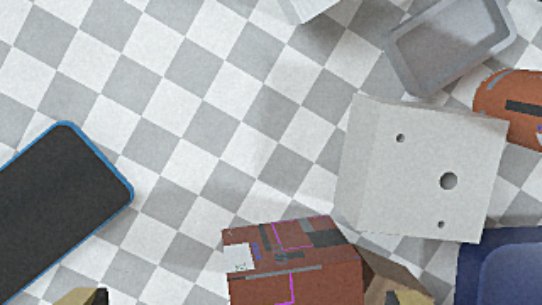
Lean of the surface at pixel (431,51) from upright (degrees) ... 90°
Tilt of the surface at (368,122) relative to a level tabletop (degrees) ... 89°
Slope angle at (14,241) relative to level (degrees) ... 0°
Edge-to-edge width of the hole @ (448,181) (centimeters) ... 1.2 centimetres
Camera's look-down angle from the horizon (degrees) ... 76°
